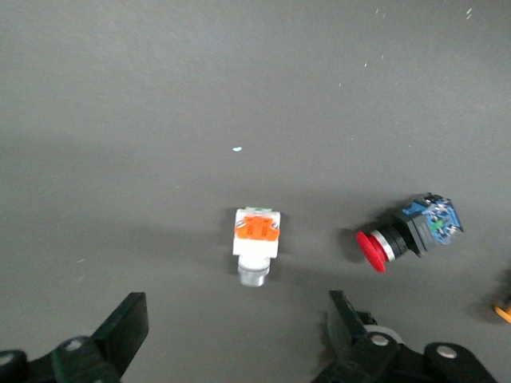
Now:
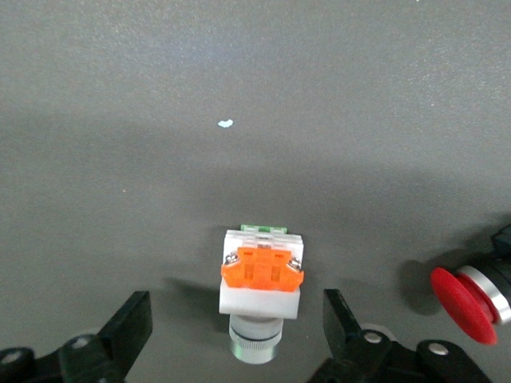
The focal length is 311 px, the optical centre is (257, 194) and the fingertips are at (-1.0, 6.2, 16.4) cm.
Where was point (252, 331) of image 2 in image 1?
[251, 265]
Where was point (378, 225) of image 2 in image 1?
[324, 207]
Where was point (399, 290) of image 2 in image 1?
[337, 245]
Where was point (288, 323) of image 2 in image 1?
[272, 260]
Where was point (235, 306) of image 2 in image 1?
[242, 249]
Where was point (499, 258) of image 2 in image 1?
[392, 225]
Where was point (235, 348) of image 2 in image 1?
[242, 277]
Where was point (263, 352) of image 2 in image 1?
[258, 278]
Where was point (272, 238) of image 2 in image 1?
[263, 213]
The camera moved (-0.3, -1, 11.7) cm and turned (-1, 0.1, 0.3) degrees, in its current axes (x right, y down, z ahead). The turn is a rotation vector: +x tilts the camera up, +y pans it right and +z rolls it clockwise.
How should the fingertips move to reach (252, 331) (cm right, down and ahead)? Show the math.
Match in image 1: (251, 265)
Lens distortion: small
Corrected for the turn = (251, 265) rotated by (1, -0.1, -0.3) degrees = (251, 259)
Shift in y = 259 - 331 = -72 px
Pixels from centre = 259 - 194 = 65 px
Depth = (focal length × move down - pixels from centre × move ahead) / shift = (311 × (-1) - 65 × 11.7) / (-72) = (-311 - 760.5) / (-72) = -1071.5 / (-72) = 14.9 cm
Right of the camera = (x - centre x) × depth / focal length = (252 - 257) × 14.9 / 311 = -0.2 cm
Down from the camera = (y - centre y) × depth / focal length = (331 - 194) × 14.9 / 311 = 6.6 cm
From the fingertips = (right, down, depth) - fingertips = (-0.2, 6.6, 14.9) - (-1.0, 6.2, 16.4) = (0.8, 0.4, -1.5) cm
Would the fingertips close on that exact spot? yes
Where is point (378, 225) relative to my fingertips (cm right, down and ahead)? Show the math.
Match in image 1: (324, 207)
Lens distortion: small
Corrected for the turn = (324, 207) rotated by (1, -0.1, -0.3) degrees = (323, 201)
Shift in x = 323 - 378 = -55 px
Pixels from centre = 323 - 257 = 66 px
Depth = (focal length × move right - pixels from centre × move ahead) / shift = (311 × (-0.3) - 66 × 11.7) / (-55) = (-93.3 - 772.2) / (-55) = -865.5 / (-55) = 15.7 cm
Right of the camera = (x - centre x) × depth / focal length = (378 - 257) × 15.7 / 311 = 6.1 cm
Down from the camera = (y - centre y) × depth / focal length = (225 - 194) × 15.7 / 311 = 1.6 cm
From the fingertips = (right, down, depth) - fingertips = (6.1, 1.6, 15.7) - (-1.0, 6.2, 16.4) = (7.1, -4.6, -0.7) cm
Would the fingertips close on that exact spot? no
